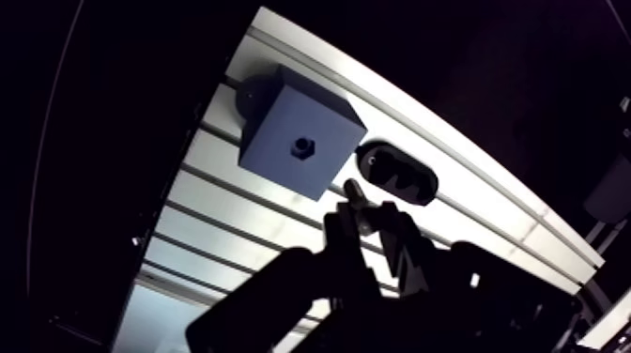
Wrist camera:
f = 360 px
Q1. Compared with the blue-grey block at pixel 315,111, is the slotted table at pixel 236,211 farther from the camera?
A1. Yep

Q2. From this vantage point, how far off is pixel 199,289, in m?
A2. 0.446 m

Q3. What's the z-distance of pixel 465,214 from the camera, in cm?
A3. 42.7 cm

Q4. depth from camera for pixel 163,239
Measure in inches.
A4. 15.7 in

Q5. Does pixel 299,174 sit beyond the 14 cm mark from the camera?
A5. Yep

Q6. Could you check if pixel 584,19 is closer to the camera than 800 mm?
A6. Nope

